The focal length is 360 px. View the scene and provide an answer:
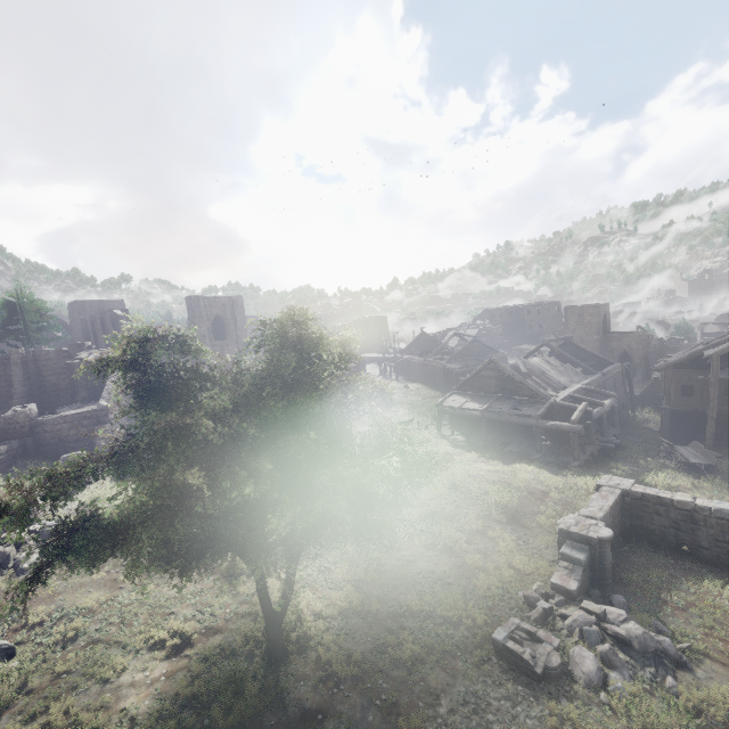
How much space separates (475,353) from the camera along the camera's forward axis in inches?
1797

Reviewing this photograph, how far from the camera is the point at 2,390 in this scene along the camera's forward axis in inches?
1260

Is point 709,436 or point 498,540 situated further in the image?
point 709,436

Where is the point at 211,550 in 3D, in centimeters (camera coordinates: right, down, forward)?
(-279, 340, 665)

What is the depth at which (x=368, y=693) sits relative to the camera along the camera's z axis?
919 cm

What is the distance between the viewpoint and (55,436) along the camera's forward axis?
2511 cm

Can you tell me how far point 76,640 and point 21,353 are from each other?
99.9 feet

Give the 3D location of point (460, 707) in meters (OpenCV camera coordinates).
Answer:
(2.36, 8.42, 8.94)

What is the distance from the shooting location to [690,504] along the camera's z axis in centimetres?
1488

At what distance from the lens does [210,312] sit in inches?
1550

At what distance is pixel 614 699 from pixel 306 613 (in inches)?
341

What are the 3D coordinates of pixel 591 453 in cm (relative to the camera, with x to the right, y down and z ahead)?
(1540, 606, 2470)

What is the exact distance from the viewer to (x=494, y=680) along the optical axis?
9.67m

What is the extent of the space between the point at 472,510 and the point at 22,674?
16.8m

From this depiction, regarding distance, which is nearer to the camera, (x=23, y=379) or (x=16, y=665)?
(x=16, y=665)

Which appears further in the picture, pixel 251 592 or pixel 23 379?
pixel 23 379

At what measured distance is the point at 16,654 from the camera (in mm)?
10547

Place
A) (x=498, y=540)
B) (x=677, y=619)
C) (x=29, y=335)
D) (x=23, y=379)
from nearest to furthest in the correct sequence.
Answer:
1. (x=677, y=619)
2. (x=498, y=540)
3. (x=23, y=379)
4. (x=29, y=335)

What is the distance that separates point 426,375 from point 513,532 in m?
32.3

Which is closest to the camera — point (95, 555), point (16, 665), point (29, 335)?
point (95, 555)

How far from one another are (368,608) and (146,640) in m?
6.86

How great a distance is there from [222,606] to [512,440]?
21.9 m

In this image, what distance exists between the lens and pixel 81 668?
10117mm
